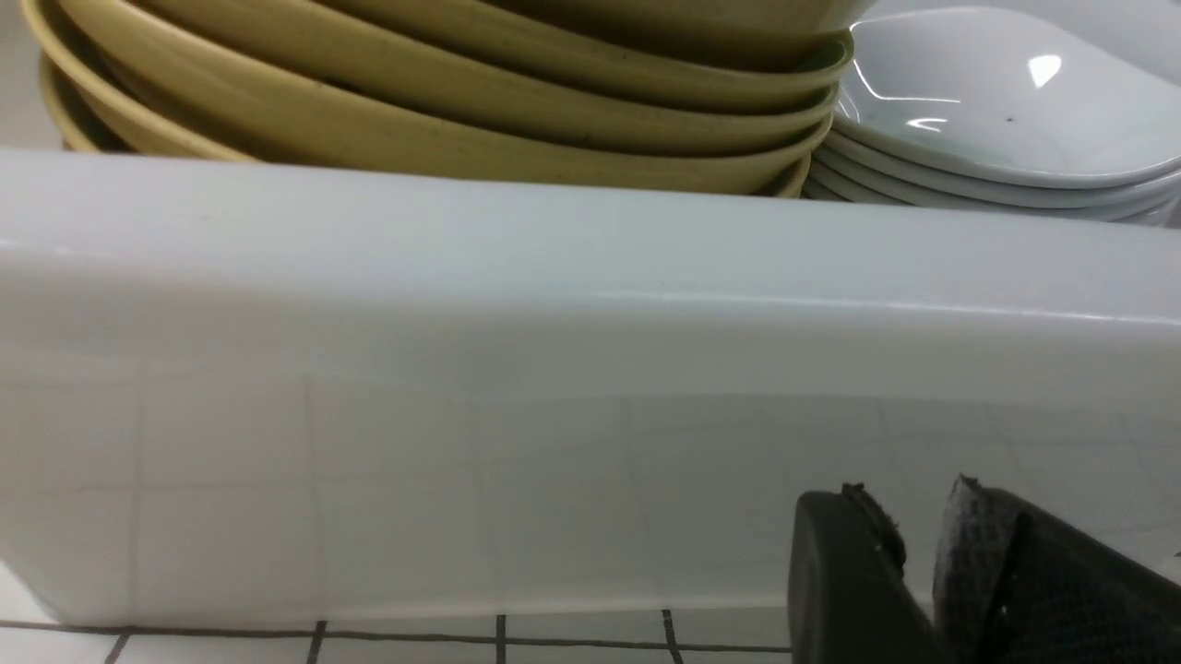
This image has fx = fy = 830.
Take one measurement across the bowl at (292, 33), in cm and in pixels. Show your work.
True size ≈ 12.9 cm
Opposite edges: (194, 33), (799, 130)
Size in pixels = √((799 − 194)² + (130 − 33)²) = 613 px
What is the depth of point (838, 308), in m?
0.107
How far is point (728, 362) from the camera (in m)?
0.106
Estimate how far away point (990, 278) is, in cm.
11.6
